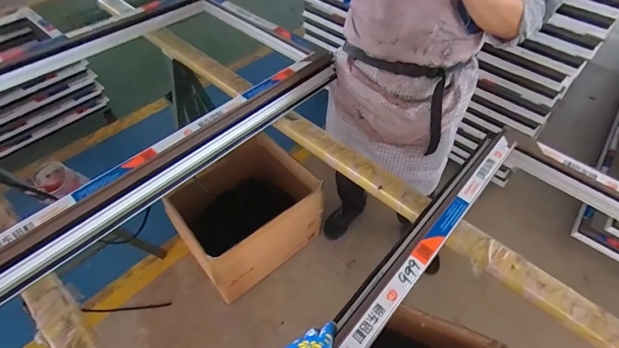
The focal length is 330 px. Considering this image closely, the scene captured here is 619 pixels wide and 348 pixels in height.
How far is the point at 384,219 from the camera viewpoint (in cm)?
155.3

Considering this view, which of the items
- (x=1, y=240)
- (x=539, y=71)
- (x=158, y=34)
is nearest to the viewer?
(x=1, y=240)

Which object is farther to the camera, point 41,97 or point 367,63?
point 41,97

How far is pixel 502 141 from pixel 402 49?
0.28 m

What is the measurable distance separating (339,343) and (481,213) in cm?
157.6

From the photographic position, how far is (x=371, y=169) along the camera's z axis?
73.5 cm

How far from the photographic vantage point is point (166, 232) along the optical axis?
1.43 meters

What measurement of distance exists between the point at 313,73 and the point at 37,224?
2.160 ft

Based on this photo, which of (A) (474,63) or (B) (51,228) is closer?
(B) (51,228)

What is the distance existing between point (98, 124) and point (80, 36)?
1246 mm

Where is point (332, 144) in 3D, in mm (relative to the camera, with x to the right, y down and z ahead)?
(54, -68, 764)

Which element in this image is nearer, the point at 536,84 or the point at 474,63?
the point at 474,63

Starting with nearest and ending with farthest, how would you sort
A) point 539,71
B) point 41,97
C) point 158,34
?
1. point 158,34
2. point 539,71
3. point 41,97

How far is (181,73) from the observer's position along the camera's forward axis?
3.659ft

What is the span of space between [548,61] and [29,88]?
2067 mm

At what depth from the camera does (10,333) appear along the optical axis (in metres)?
1.29

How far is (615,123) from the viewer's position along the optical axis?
79.96 inches

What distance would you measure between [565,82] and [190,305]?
1.69 meters

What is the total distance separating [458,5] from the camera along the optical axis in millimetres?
621

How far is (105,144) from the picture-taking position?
2095 millimetres

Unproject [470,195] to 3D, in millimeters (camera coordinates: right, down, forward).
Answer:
(291, 38, 602)

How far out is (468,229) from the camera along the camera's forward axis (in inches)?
25.64

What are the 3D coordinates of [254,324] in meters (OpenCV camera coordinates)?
(-0.215, 0.588, 1.306)
